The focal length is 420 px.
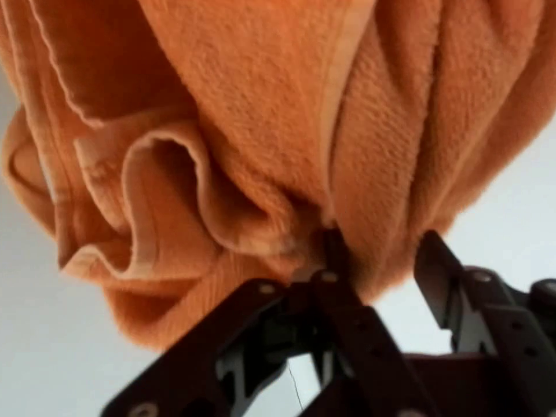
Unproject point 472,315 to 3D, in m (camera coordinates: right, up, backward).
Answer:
(0.050, -0.027, -0.106)

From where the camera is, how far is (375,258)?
14.3 cm

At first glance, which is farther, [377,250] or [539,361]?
[377,250]

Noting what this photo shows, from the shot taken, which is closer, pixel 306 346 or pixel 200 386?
pixel 200 386

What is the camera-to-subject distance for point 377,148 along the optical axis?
0.404 ft

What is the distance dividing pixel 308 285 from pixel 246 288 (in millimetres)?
19

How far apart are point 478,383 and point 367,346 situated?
2.4 cm

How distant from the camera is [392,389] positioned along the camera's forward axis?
0.074 m

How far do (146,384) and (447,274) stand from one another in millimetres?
93

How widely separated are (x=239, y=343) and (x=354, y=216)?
58 mm

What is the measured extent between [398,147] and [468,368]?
0.062 m

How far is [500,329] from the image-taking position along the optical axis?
92 mm

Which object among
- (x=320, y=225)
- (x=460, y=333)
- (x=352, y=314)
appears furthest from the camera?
(x=320, y=225)

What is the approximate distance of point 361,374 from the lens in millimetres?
79

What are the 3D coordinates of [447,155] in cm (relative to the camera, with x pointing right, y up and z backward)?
(5.2, 1.6, -12.7)

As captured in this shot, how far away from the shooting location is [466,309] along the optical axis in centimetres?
11.1

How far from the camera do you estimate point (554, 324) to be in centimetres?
11.0

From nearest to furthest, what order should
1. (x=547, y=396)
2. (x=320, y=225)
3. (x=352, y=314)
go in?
(x=547, y=396) < (x=352, y=314) < (x=320, y=225)

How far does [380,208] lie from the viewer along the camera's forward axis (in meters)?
0.133

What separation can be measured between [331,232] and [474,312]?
0.062 metres

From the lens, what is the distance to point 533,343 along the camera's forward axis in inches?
3.42

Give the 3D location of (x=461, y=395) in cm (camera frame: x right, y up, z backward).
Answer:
(3.6, -3.7, -8.2)
